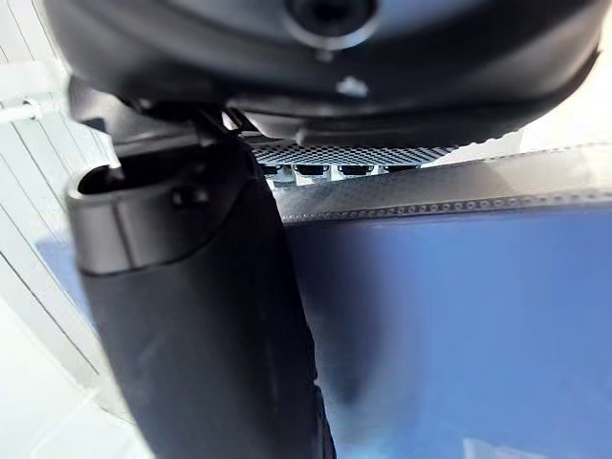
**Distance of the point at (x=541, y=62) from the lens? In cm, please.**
5.0

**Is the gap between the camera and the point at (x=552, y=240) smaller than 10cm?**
yes

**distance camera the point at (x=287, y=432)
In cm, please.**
6.8

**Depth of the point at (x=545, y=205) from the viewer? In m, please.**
0.060

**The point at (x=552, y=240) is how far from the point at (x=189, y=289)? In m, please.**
0.075

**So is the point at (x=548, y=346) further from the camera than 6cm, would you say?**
yes

